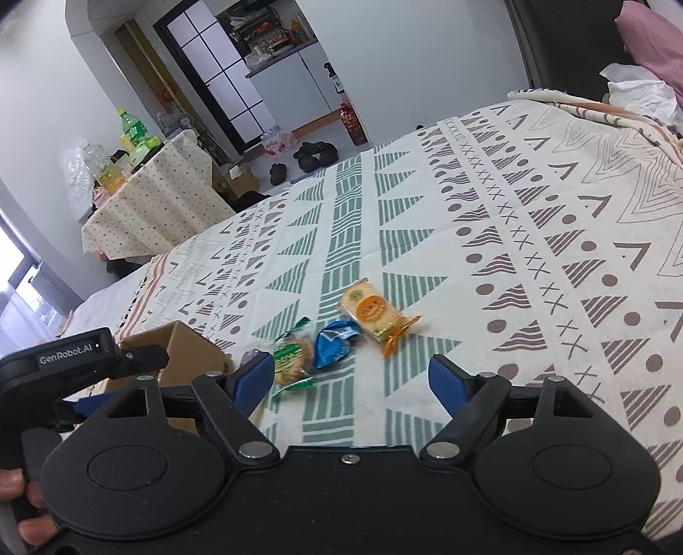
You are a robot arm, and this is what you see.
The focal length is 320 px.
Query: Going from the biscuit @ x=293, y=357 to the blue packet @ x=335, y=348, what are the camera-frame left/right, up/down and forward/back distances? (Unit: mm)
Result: 42 mm right; 9 mm up; 1 mm back
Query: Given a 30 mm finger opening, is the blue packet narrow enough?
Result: no
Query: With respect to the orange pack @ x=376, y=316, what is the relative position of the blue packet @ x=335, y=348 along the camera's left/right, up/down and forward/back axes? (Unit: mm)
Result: 38 mm left; 32 mm down; 7 mm forward
